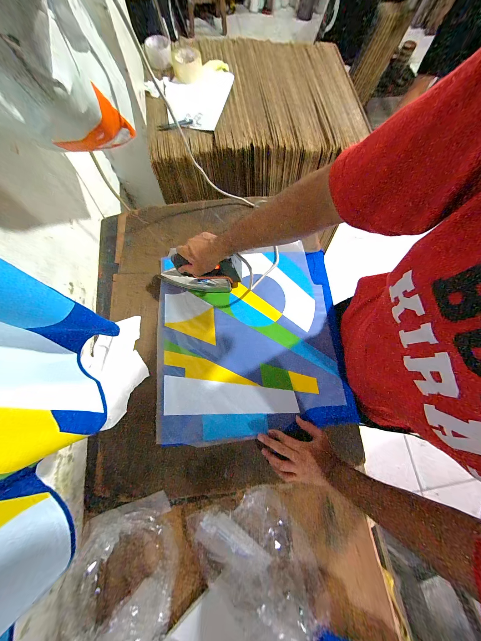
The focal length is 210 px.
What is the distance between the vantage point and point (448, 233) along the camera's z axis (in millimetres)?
196

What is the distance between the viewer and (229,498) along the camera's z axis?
454 mm

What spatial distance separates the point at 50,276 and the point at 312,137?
2.893 ft

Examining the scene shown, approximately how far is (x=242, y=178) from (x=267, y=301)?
0.539 metres

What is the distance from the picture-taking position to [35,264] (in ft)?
1.324

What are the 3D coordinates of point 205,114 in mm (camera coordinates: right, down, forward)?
(-139, -815, 829)

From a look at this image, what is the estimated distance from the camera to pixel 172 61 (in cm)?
72.5

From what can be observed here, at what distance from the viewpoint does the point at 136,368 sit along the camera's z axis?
522mm

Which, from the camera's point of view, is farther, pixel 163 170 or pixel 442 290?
pixel 163 170

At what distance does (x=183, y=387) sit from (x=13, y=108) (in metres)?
0.504

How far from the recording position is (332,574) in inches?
16.70

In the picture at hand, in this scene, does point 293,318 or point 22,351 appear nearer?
point 22,351

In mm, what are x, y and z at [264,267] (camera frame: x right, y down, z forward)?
(71, -157, 624)

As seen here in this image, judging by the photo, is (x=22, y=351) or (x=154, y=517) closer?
(x=22, y=351)

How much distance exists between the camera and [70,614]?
32.9 cm

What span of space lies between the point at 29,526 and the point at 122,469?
27.0 cm

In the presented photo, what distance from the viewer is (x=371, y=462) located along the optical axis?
4.211 ft

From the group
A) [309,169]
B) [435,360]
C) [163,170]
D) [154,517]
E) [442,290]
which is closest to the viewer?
[442,290]

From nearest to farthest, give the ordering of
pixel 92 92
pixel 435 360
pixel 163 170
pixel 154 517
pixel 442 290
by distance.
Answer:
pixel 442 290 → pixel 435 360 → pixel 92 92 → pixel 154 517 → pixel 163 170

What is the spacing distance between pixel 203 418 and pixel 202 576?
0.925ft

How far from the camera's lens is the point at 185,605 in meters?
0.405

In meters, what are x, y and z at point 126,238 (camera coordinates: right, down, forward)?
(-0.338, -0.245, 0.624)

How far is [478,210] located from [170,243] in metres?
0.625
